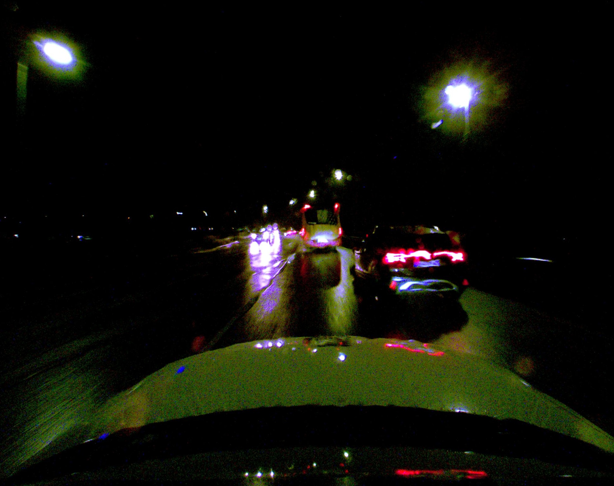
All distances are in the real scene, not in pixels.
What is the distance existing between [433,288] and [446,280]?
0.31 metres

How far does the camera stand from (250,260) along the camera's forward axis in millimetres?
14902

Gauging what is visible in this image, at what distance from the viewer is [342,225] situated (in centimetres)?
1856

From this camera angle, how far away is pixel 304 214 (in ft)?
60.9

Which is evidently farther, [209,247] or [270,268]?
[209,247]

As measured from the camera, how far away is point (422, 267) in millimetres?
5127

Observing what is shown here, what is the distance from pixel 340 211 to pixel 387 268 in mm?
13699

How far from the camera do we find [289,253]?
18298mm

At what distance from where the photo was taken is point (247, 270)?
11.5m

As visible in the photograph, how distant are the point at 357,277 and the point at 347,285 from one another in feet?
1.30

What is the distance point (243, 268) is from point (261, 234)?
78.0ft

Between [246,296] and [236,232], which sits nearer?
[246,296]

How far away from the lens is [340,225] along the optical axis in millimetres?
18639

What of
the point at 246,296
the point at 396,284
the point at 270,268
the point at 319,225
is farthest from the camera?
the point at 319,225

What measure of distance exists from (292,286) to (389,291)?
356 cm

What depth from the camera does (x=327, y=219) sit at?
1850 cm

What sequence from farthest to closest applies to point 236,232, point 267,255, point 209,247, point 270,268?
point 236,232, point 209,247, point 267,255, point 270,268

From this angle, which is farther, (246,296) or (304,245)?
(304,245)

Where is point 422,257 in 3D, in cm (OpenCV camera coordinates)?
(205, 27, 516)

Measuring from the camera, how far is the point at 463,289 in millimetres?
5152

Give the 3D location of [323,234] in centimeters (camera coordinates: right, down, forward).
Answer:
(106, -53, 1856)

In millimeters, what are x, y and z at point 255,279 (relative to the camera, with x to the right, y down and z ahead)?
(-1563, 1091, 9214)

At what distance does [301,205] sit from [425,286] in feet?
46.4
